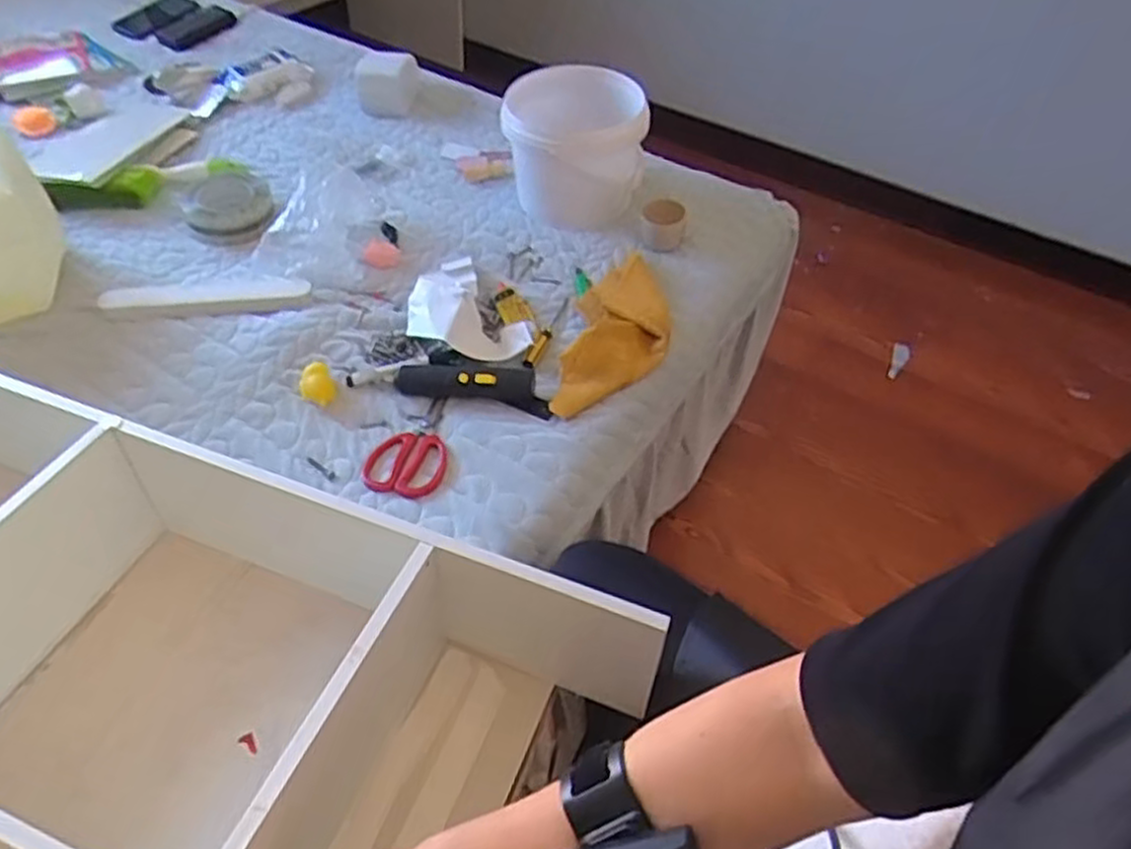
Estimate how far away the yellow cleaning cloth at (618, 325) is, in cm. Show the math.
Edges: (549, 405), (669, 308)
True size ≈ 19.1 cm
Size in the image = √((669 − 549)² + (405 − 308)²) = 154 px
Focal length ≈ 770 px
Depth = focal length × true size / size in the image = 770 × 19.1 / 154 = 95.5 cm
